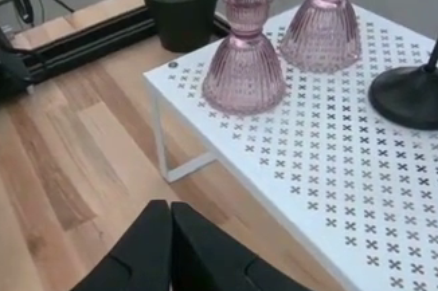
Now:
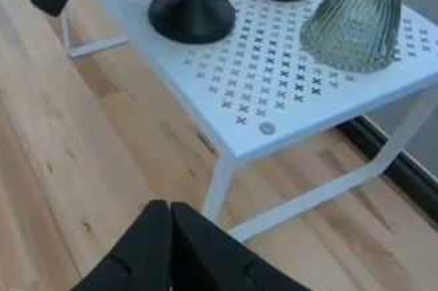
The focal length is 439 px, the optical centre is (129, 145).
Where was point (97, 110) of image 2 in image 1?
hidden
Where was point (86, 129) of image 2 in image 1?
hidden
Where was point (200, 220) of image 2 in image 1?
on the gripper
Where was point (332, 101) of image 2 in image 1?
out of view
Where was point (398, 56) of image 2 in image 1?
out of view
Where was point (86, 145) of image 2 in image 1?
out of view
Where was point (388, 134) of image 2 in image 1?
out of view
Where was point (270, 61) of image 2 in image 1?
out of view
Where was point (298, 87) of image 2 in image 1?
out of view
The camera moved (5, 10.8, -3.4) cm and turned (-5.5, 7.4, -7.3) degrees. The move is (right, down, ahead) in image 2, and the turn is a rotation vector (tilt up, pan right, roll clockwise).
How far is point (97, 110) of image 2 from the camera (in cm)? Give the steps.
In image 1: hidden, so can't triangulate
Depth by eye ≈ 50.3 cm
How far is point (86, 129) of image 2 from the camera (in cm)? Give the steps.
In image 1: hidden, so can't triangulate
Depth by eye ≈ 48.4 cm
